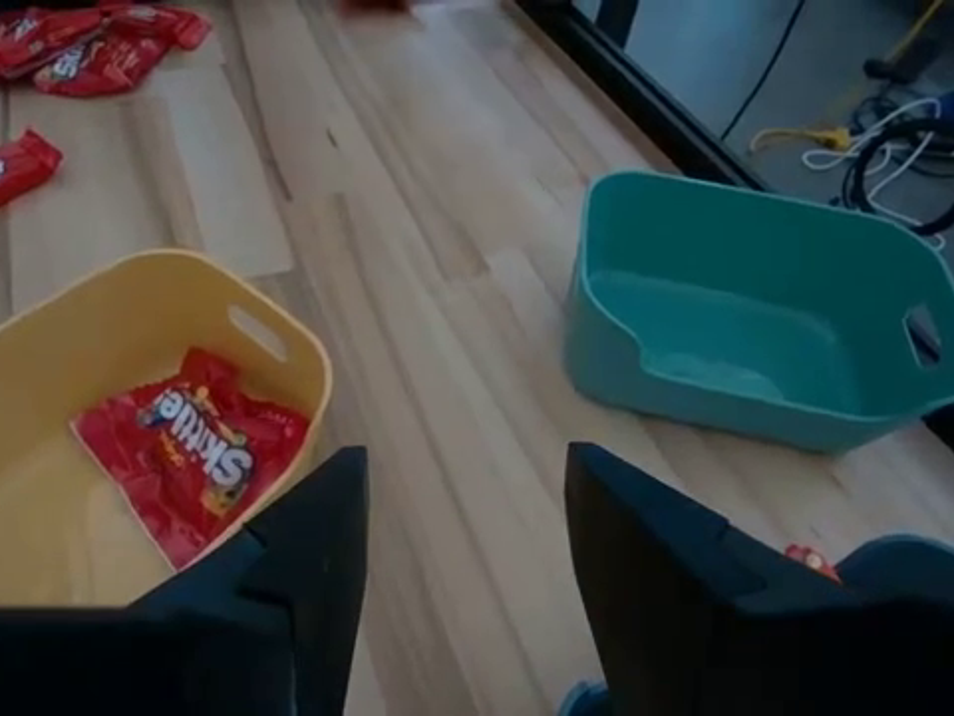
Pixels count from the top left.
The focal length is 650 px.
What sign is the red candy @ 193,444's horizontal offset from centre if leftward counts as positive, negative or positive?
Positive
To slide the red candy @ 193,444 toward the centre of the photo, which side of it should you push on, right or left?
Left
